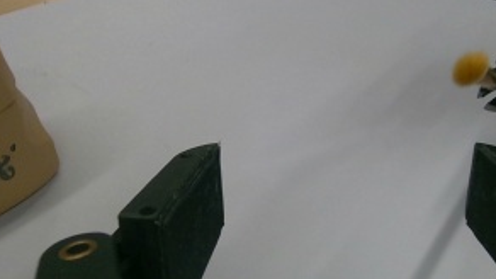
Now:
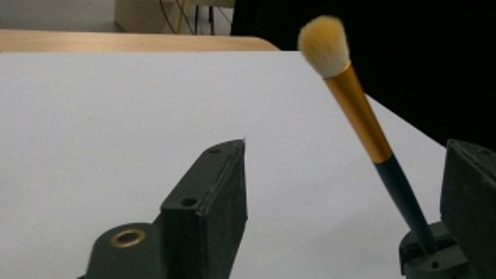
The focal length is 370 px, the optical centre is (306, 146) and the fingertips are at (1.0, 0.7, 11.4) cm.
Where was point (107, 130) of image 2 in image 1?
[171, 51]
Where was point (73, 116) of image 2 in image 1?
[137, 45]
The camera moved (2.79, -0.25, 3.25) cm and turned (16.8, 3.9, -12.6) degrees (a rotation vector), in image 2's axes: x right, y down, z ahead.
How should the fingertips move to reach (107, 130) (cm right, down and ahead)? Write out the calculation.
In image 1: (171, 51)
Lens distortion: small
Corrected for the turn = (171, 51) rotated by (-16.8, -3.9, 12.6) degrees = (160, 131)
Shift in x = 160 - 107 = 53 px
Pixels from centre = 160 - 306 = -146 px
Depth = (focal length * move right - pixels from centre * move ahead) / shift = (370 * 2.79 - (-146) * 3.25) / 53 = (1032.3 - (-474.5)) / 53 = 1506.8 / 53 = 28.4 cm
Right of the camera = (x - centre x) * depth / focal length = (107 - 306) * 28.4 / 370 = -15.3 cm
Down from the camera = (y - centre y) * depth / focal length = (130 - 146) * 28.4 / 370 = -1.2 cm
From the fingertips = (right, down, depth) - fingertips = (-15.3, -1.2, 28.4) - (1.0, 0.7, 11.4) = (-16.3, -1.9, 17.0) cm
Between the fingers? no
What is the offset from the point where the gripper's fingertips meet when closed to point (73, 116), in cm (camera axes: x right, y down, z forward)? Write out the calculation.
In image 1: (137, 45)
Lens distortion: small
Corrected for the turn = (137, 45) rotated by (-16.8, -3.9, 12.6) degrees = (129, 118)
Shift in x = 129 - 73 = 56 px
Pixels from centre = 129 - 306 = -177 px
Depth = (focal length * move right - pixels from centre * move ahead) / shift = (370 * 2.79 - (-177) * 3.25) / 56 = (1032.3 - (-575.25)) / 56 = 1607.55 / 56 = 28.7 cm
Right of the camera = (x - centre x) * depth / focal length = (73 - 306) * 28.7 / 370 = -18.1 cm
Down from the camera = (y - centre y) * depth / focal length = (116 - 146) * 28.7 / 370 = -2.3 cm
From the fingertips = (right, down, depth) - fingertips = (-18.1, -2.3, 28.7) - (1.0, 0.7, 11.4) = (-19.1, -3.0, 17.3) cm
Between the fingers? no
